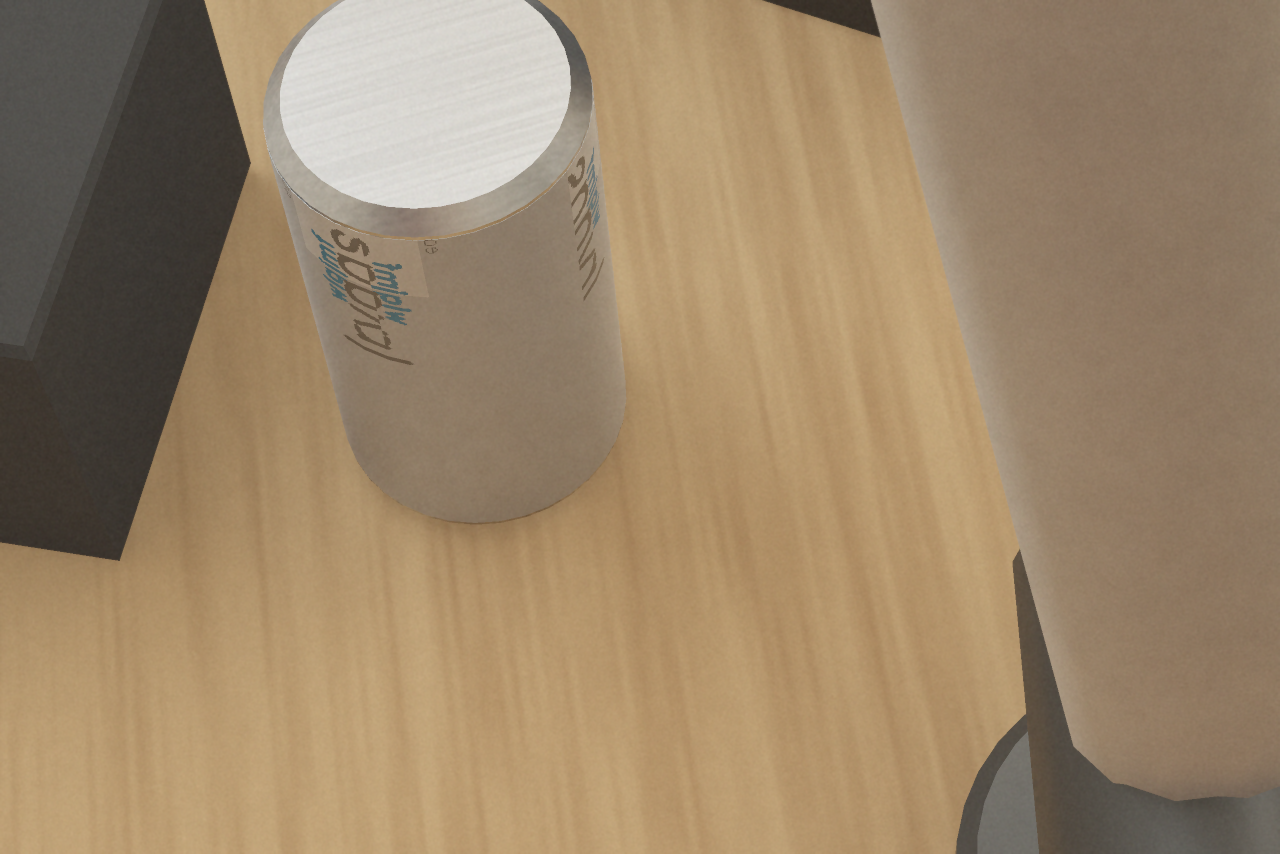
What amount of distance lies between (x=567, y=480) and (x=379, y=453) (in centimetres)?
4.3

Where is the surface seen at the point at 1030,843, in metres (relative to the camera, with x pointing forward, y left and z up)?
(0.575, -0.078, -0.083)

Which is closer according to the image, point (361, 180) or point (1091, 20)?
point (1091, 20)

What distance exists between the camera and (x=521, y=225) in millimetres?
564

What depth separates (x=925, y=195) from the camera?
36.0cm

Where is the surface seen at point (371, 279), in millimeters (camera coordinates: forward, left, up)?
(574, 53, 29)

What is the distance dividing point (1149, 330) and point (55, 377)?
0.30m

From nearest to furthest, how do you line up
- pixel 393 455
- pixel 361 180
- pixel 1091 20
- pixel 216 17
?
pixel 1091 20, pixel 361 180, pixel 393 455, pixel 216 17

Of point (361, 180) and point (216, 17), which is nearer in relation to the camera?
point (361, 180)

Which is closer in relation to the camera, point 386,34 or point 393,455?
point 386,34

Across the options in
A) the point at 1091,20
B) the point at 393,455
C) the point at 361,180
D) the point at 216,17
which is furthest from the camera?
the point at 216,17

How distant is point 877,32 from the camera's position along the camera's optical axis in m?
0.72

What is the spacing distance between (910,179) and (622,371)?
0.10 meters

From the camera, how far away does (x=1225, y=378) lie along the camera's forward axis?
369 millimetres

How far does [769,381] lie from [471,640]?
3.73 inches

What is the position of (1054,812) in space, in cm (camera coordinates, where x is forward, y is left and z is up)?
(50.4, -7.3, -6.7)

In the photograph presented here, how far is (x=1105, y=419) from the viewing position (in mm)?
376

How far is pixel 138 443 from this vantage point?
2.161 feet

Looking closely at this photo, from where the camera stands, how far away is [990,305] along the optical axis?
1.199 ft

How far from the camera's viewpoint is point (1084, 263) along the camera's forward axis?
34.5 cm

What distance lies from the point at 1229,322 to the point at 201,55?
359mm

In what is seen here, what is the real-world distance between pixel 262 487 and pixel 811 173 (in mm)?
155

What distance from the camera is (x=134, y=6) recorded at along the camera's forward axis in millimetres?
629
